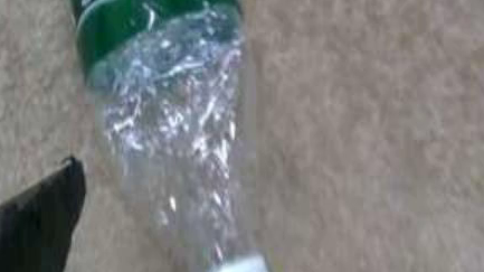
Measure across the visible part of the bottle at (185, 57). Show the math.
Real size ≈ 6.1 cm
Opposite edges: (85, 76), (243, 47)
Apparent size = √((243 - 85)² + (76 - 47)²) = 161 px
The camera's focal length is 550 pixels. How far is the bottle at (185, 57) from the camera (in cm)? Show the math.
Distance = focal length · real size / apparent size = 550 · 6.1 / 161 = 20.8 cm
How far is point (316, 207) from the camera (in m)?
0.231
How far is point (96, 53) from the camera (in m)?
0.203
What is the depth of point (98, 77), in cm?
20.4
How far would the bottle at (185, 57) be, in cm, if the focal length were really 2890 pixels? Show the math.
Distance = focal length · real size / apparent size = 2890 · 6.1 / 161 = 109.5 cm
